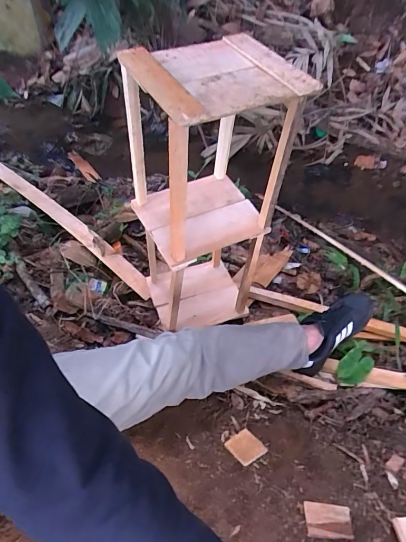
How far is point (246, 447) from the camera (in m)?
0.693
